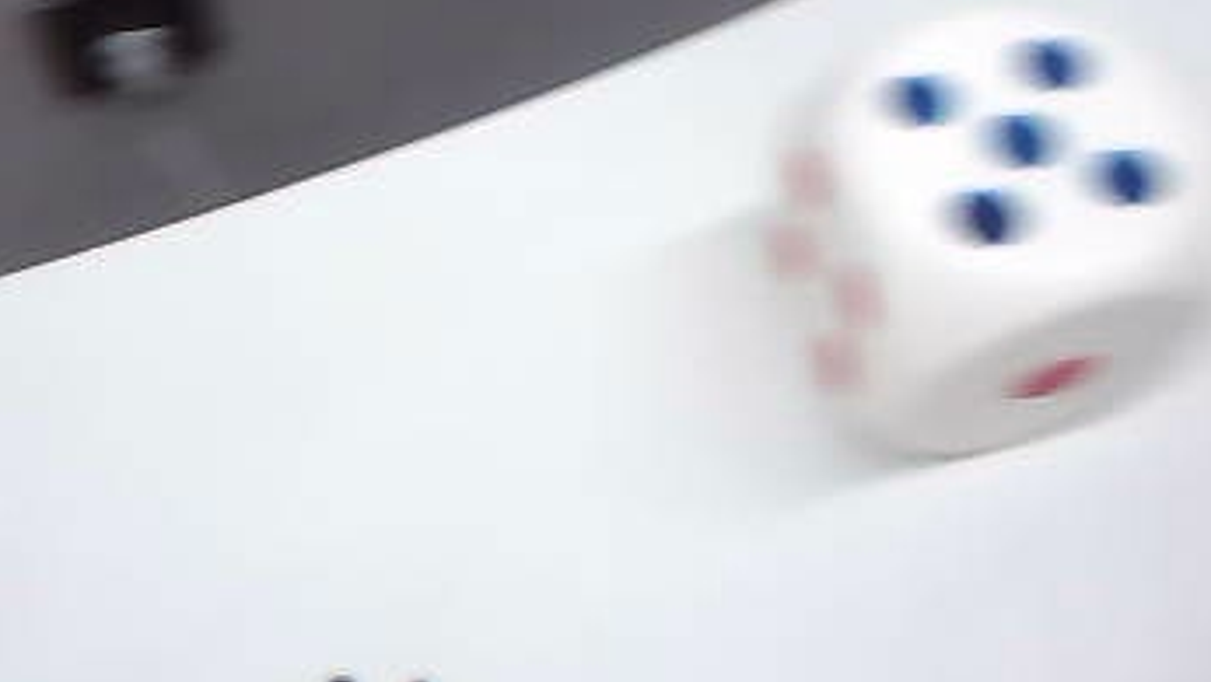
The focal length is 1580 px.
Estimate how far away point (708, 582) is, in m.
0.39
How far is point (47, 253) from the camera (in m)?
1.01
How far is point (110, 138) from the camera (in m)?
0.95
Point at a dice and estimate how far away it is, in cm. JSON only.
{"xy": [992, 236], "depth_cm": 36.1}
